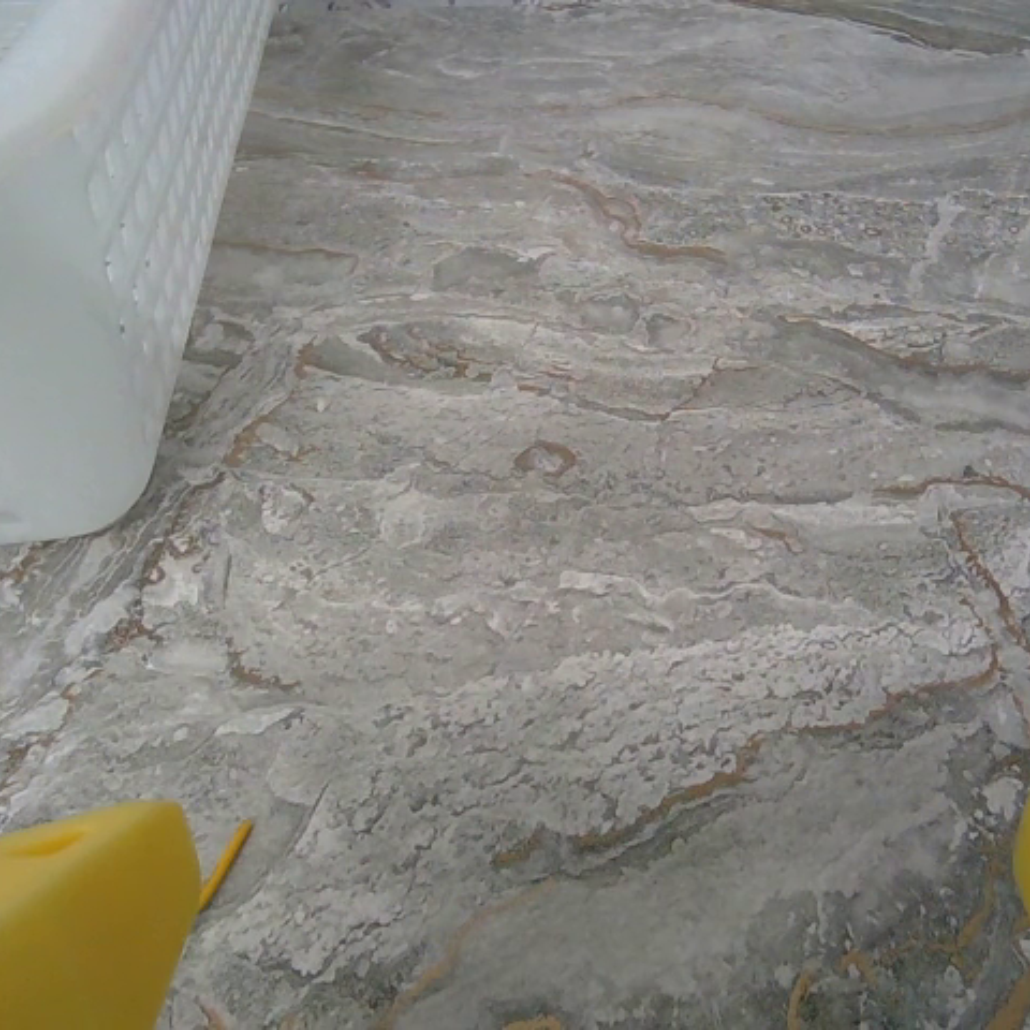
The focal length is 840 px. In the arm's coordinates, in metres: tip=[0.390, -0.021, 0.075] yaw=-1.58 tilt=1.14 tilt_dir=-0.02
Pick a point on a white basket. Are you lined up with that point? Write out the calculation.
White basket: at (9, 430)
Spot straight below the gripper: (604, 955)
Offset right in the image ~ -0.100 m
Offset up in the image ~ 0.071 m
Image right, in the arm's axes = (cos(yaw), sin(yaw)) = (cos(-1.58), sin(-1.58)) = (-0.009, -1.000)
Image up, in the arm's axes = (-sin(yaw), cos(yaw)) = (1.000, -0.009)
Move = offset right * image right + offset up * image up = -0.100 * (-0.009, -1.000) + 0.071 * (1.000, -0.009) = (0.072, 0.099) m
Goal = tip + move = (0.390, -0.021) + (0.072, 0.099) = (0.462, 0.078) m
Distance to move = sqrt(0.072**2 + 0.099**2) = 0.122 m
Lined up (within 0.02 m)? 0.122 >= 0.02, so no
